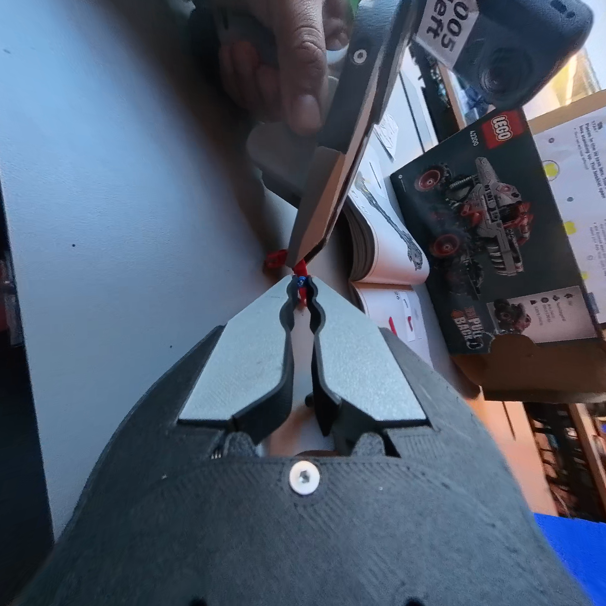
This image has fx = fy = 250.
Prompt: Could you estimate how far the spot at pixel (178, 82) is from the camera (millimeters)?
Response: 150 mm

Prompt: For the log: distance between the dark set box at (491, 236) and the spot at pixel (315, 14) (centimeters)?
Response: 27.8 cm

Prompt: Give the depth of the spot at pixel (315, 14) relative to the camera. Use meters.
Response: 0.122 m

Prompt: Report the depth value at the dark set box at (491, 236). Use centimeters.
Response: 29.2 cm

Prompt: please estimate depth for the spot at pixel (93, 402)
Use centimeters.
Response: 9.1 cm

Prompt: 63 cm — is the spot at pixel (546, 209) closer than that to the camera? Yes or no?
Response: yes

